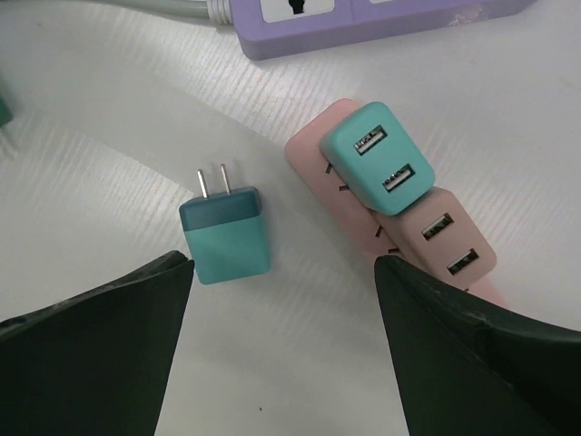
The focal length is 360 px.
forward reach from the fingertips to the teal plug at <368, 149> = 0.9 inches
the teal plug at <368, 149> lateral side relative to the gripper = Right
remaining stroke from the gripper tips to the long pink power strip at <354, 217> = 1.4 inches
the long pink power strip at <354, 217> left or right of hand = Right
